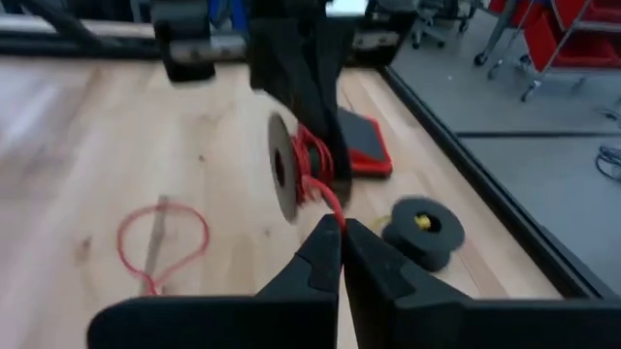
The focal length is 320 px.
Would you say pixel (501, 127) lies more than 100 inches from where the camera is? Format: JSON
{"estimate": false}
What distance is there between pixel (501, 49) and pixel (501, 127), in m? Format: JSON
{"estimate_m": 1.307}
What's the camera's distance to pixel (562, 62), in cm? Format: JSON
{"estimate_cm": 239.4}
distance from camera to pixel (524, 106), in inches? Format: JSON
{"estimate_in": 96.0}
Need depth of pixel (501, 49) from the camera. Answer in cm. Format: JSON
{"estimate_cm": 295.3}
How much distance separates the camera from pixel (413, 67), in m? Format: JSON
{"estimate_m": 2.754}
